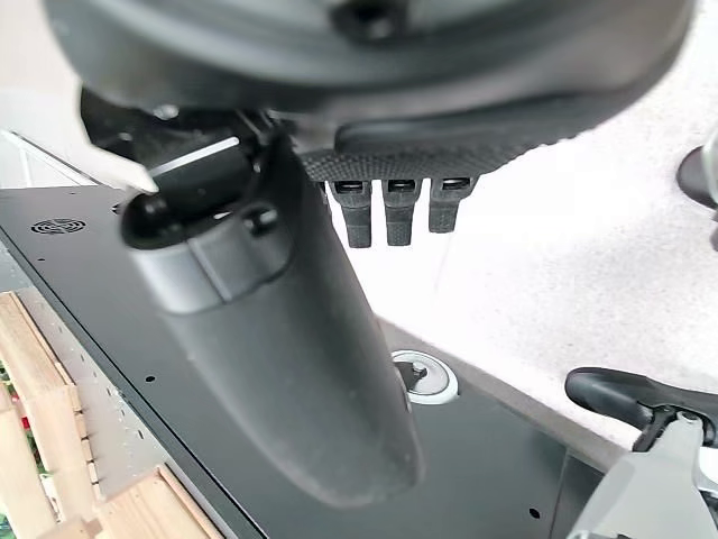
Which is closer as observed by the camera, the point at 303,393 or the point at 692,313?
the point at 303,393

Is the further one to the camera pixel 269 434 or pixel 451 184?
pixel 451 184

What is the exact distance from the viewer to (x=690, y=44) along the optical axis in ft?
1.111

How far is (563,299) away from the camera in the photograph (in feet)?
1.564

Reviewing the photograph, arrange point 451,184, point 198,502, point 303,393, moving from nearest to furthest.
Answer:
point 303,393
point 451,184
point 198,502

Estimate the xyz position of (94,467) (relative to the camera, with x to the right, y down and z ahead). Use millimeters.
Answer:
(-492, 351, 635)

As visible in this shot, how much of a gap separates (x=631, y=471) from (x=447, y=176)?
39.1cm

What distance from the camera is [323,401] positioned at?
64 millimetres

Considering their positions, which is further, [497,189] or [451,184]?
[497,189]

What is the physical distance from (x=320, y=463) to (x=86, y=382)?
2.030 ft

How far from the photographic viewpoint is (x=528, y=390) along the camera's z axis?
1.735 feet

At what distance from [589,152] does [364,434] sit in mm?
493

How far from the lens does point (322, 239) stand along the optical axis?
0.061m

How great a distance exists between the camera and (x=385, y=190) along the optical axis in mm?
152

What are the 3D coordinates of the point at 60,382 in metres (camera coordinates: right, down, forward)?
(-0.506, 0.174, 0.578)

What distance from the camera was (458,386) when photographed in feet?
1.856

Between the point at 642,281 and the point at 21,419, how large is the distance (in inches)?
35.68

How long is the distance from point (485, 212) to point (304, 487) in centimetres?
49.9

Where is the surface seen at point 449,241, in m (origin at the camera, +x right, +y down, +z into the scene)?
(0.147, -0.062, 0.548)

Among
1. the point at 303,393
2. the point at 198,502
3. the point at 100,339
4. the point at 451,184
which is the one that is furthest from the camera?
the point at 100,339

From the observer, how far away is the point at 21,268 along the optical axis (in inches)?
25.92

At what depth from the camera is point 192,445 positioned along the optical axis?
39.2 cm

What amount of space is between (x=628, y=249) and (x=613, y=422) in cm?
24.1
